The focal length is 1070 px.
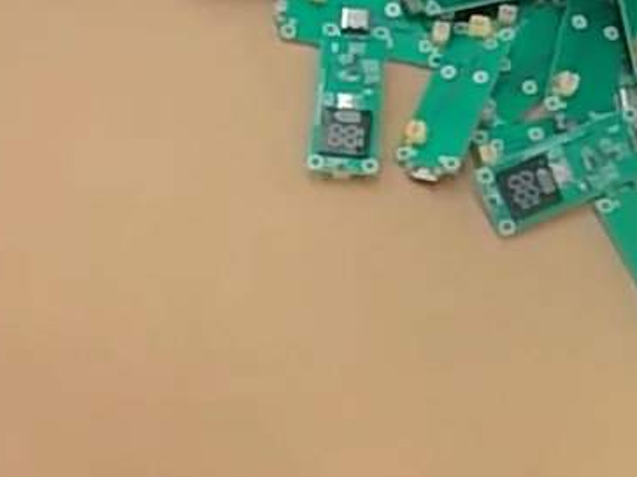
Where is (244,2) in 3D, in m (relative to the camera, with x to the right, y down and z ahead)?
(-0.021, -0.069, 0.313)

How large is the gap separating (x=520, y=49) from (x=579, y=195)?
0.047 m

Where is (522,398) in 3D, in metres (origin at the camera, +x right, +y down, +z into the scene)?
(0.053, 0.042, 0.274)

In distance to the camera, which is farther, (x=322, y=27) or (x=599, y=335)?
(x=322, y=27)

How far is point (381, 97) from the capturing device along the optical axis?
0.966ft

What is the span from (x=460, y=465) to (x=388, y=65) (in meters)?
0.112

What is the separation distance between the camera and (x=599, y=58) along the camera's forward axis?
0.293m

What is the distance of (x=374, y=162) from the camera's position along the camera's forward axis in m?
0.288

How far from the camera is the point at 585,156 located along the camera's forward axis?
28.1cm

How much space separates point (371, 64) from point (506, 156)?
0.047m

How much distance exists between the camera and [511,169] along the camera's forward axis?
0.279m

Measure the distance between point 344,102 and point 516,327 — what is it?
0.252 feet

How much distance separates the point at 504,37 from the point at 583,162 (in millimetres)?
45

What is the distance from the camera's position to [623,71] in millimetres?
291

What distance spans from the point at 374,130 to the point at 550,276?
6.2cm

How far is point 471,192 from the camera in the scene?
11.14 inches

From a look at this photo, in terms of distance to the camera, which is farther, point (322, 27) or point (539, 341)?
point (322, 27)

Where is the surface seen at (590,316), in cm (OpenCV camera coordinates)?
(7.1, 2.0, 27.5)

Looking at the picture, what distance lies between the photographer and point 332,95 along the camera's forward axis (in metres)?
0.294

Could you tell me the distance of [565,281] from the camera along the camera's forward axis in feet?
0.909

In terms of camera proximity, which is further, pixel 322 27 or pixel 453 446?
pixel 322 27
